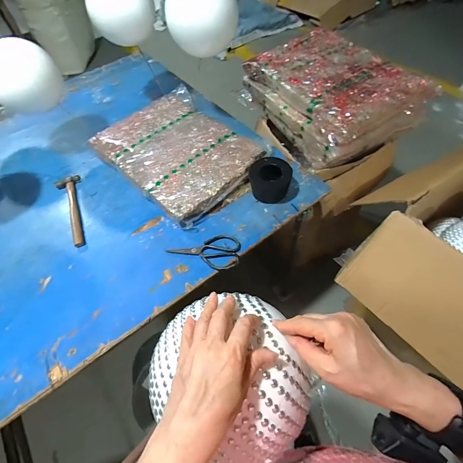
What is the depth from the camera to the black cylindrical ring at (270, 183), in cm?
81.9
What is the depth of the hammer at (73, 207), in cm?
86.3
